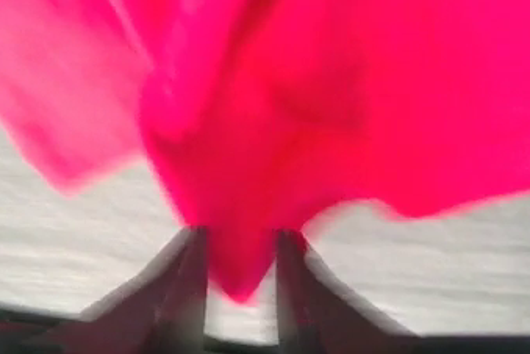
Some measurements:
side shift to align with the red cloth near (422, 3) - right by 5.1 cm
the red cloth along-axis offset from the jaw tips - 6.2 cm
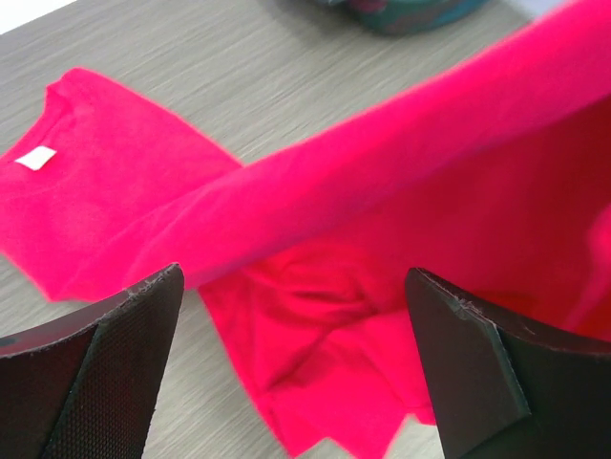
side shift to align with the white label - left by 26.9 cm
the white label along-axis offset from the jaw tips - 21.9 cm
